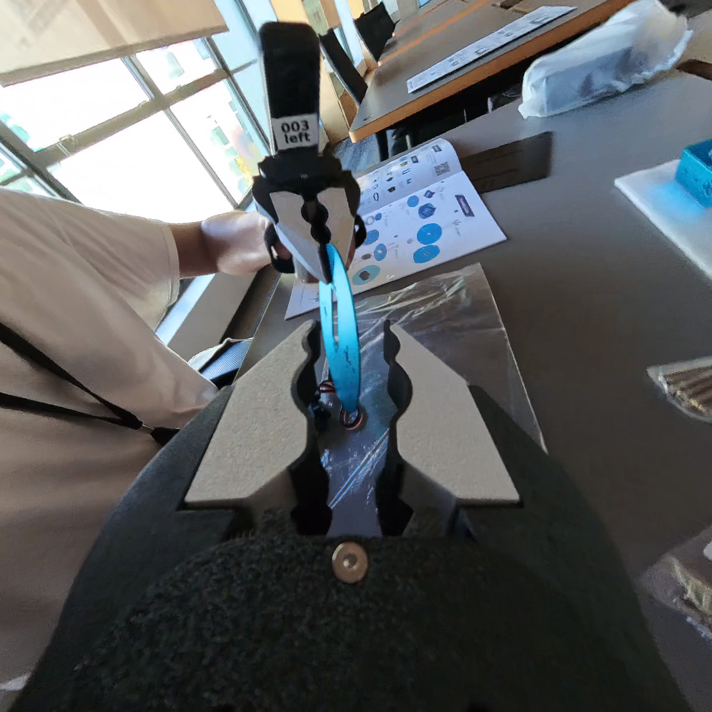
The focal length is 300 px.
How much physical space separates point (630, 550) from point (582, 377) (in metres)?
0.10

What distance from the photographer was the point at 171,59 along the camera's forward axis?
7.748ft

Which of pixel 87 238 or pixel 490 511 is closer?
pixel 490 511

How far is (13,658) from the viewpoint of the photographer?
26.2cm

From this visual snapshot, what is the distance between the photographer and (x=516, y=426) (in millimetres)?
80

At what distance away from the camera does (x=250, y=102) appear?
331.2cm

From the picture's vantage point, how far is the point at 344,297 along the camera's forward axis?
181 mm

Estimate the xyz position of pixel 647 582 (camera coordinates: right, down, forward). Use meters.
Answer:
(0.130, 0.102, 0.134)

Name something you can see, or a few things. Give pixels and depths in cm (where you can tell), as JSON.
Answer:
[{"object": "open booklet", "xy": [424, 216], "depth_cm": 42.8}, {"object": "white tray", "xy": [662, 200], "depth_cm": 26.1}, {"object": "clear plastic bag", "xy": [443, 327]}, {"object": "disc", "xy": [341, 339], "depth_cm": 18.7}, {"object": "black plate", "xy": [508, 161], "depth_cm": 42.0}]

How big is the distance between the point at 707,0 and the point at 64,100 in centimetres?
427.0

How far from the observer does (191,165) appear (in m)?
2.39

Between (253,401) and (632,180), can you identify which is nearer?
(253,401)

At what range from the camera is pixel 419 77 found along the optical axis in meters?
1.03

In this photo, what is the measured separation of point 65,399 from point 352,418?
312 millimetres

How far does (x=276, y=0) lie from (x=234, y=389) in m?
5.17

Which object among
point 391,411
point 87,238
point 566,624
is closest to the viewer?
point 566,624

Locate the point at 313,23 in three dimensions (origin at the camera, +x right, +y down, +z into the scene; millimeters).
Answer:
(-554, -4293, 3861)

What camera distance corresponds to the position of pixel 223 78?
112.41 inches
